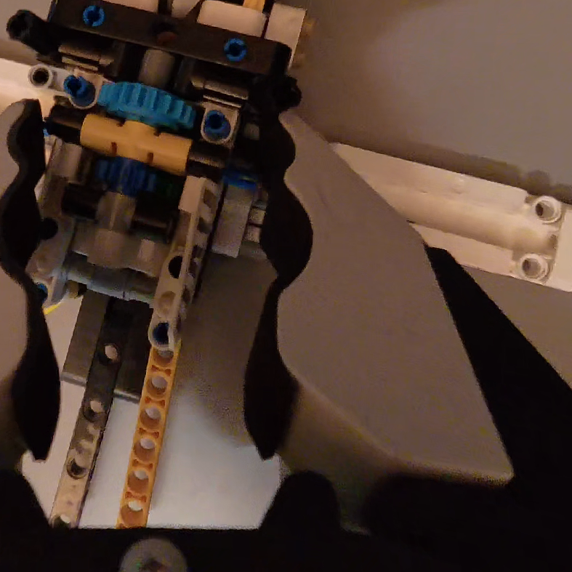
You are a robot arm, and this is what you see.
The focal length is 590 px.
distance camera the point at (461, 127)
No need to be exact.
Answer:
The point at (461, 127) sits about 0.18 m away.
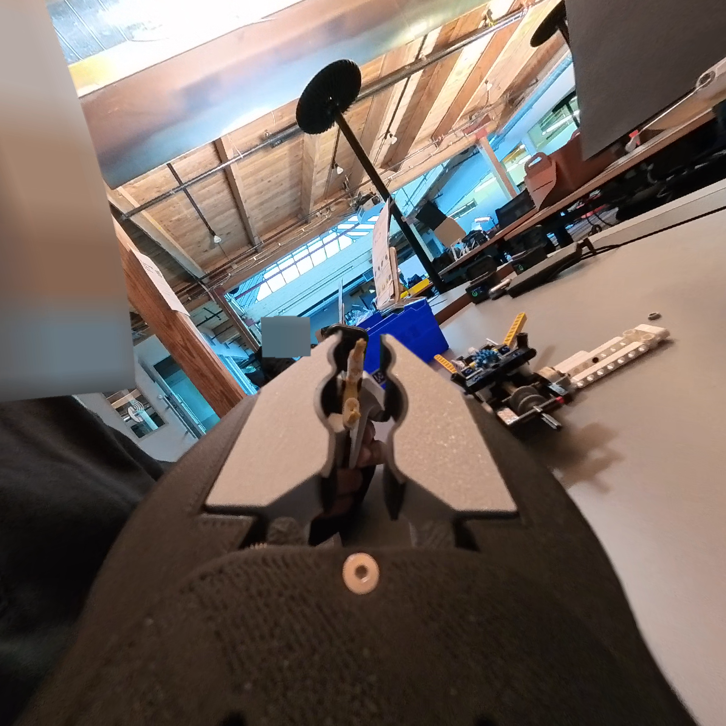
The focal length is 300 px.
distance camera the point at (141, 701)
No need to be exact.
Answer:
The point at (141, 701) sits about 0.04 m away.
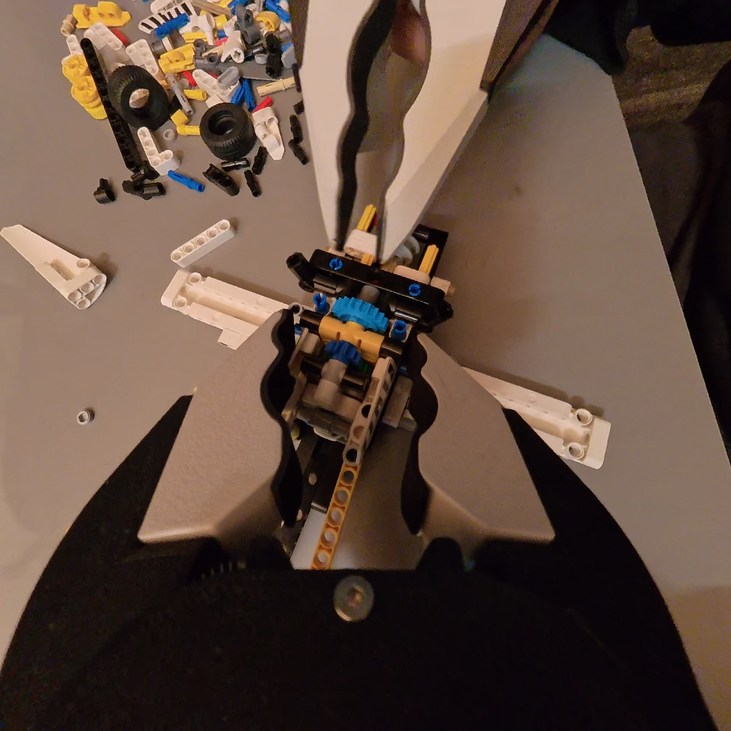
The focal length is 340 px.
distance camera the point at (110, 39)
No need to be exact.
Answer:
The point at (110, 39) sits about 0.23 m away.
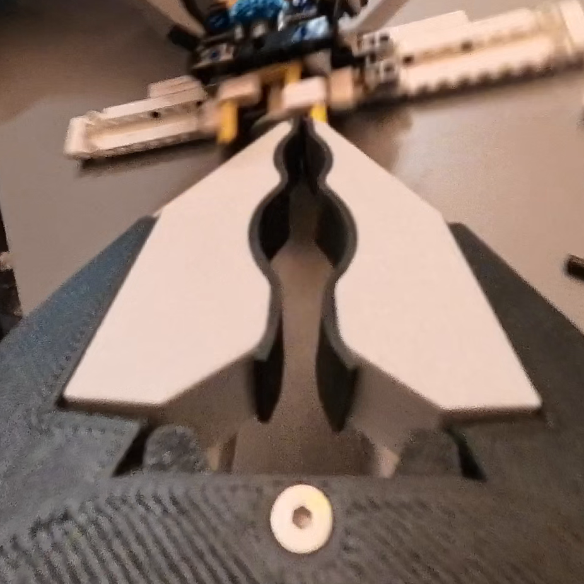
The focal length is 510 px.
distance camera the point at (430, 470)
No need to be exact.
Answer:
The point at (430, 470) sits about 0.06 m away.
